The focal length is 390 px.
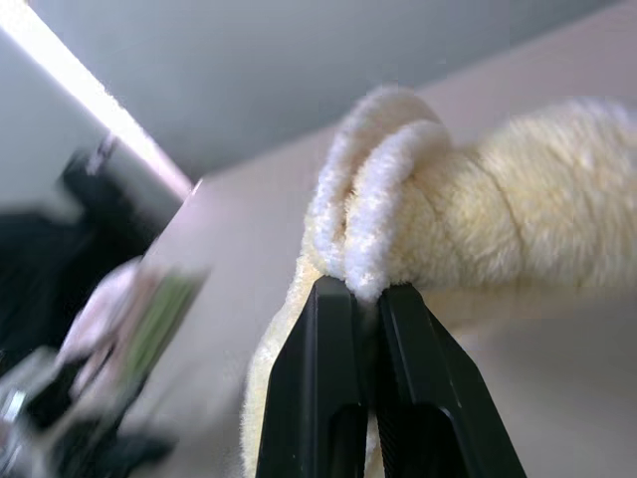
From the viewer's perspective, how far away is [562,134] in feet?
0.309

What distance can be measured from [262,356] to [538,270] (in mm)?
72

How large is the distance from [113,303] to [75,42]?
28.56 inches

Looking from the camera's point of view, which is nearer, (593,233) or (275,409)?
(275,409)

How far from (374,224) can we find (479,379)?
33 millimetres

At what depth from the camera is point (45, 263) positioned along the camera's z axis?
2.700ft

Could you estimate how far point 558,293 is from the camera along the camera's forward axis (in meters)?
0.087

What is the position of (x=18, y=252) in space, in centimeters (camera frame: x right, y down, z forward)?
(-61.2, 2.8, 80.5)

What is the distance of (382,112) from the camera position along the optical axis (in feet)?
0.310

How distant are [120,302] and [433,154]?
51.3cm

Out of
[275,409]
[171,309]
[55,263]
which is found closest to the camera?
[275,409]

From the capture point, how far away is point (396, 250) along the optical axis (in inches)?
3.12

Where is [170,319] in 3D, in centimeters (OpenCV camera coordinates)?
(-18.9, 10.6, 51.8)

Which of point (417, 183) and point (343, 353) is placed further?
point (417, 183)

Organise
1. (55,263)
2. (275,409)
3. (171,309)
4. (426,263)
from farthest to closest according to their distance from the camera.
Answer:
(55,263), (171,309), (426,263), (275,409)

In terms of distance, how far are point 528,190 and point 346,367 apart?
0.192 feet

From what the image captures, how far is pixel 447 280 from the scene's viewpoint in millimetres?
86

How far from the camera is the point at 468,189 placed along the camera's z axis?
88 millimetres

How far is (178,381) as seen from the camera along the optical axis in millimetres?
417

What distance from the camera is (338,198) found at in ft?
0.281

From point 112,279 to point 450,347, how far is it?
543 mm

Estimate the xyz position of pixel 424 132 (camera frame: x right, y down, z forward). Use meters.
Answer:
(0.025, -0.024, 0.089)

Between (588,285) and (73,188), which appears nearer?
(588,285)
